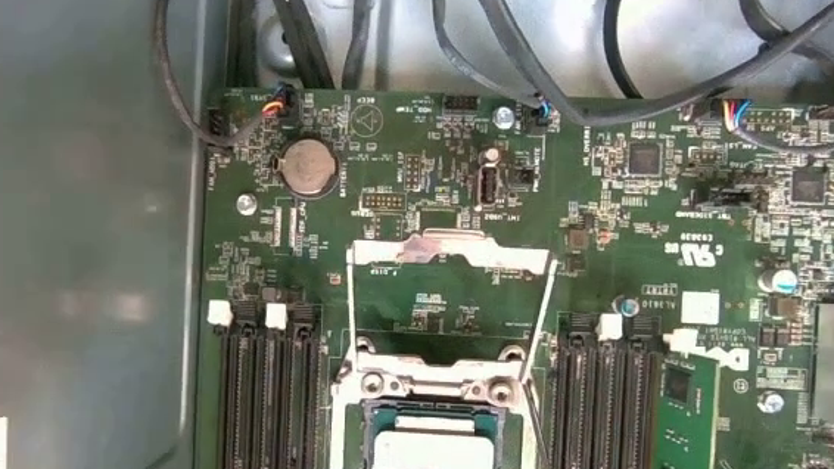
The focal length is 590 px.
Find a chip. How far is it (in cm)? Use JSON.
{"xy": [808, 190], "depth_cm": 20.7}
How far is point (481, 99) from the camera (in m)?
0.22
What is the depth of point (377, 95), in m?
0.22
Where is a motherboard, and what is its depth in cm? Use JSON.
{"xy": [441, 272], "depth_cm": 21.7}
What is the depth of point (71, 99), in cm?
13.9
